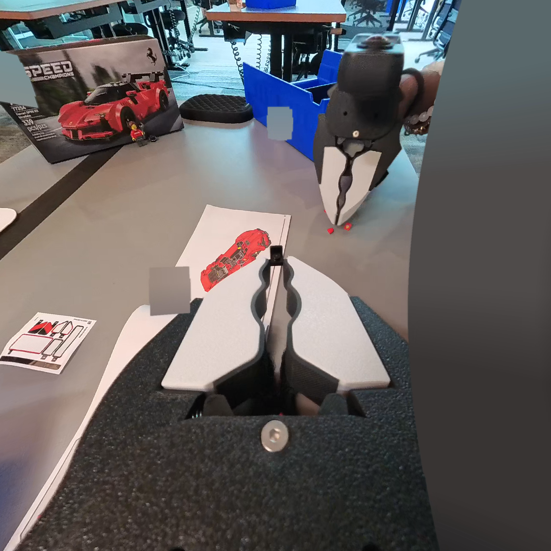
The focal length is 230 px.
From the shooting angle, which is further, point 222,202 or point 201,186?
point 201,186

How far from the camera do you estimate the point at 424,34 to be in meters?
4.05

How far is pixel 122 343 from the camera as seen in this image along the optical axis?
19.9 cm

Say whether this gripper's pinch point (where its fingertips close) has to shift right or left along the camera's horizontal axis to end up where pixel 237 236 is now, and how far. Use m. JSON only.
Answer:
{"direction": "left", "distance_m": 0.050}

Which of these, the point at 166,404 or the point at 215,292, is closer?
the point at 166,404

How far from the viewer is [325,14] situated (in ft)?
3.95

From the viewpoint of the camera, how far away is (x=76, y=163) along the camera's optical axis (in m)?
0.43

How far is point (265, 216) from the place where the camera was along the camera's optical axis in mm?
334

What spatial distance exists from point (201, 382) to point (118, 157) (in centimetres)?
53.3

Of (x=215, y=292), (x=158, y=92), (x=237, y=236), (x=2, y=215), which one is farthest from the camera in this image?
(x=158, y=92)

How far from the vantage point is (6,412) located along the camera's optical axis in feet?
0.61

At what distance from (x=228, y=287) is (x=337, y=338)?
2.00 inches

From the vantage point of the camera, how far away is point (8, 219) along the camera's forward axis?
0.33 metres

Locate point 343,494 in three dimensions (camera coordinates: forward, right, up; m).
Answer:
(0.042, 0.012, -0.040)

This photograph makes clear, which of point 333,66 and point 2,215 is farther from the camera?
point 333,66

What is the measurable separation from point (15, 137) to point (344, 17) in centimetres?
278.2

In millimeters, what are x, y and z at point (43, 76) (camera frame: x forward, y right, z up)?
(358, -359, 308)

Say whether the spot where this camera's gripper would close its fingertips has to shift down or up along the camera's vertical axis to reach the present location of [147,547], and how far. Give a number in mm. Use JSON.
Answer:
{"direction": "down", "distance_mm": 52}

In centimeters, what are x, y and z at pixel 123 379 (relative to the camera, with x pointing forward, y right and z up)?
(6.6, -4.3, -3.0)

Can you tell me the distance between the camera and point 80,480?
4.7cm

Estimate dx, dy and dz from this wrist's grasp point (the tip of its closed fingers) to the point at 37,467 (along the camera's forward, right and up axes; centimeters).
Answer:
(2.0, -16.9, -14.5)

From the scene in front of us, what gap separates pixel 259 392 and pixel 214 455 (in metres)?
0.16

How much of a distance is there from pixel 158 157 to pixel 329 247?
37.6 cm

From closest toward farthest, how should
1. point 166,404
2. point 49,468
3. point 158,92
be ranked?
1. point 166,404
2. point 49,468
3. point 158,92

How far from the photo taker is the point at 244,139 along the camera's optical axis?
488mm

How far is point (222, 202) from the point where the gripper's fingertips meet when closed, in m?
0.25

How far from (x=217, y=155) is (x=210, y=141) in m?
0.07
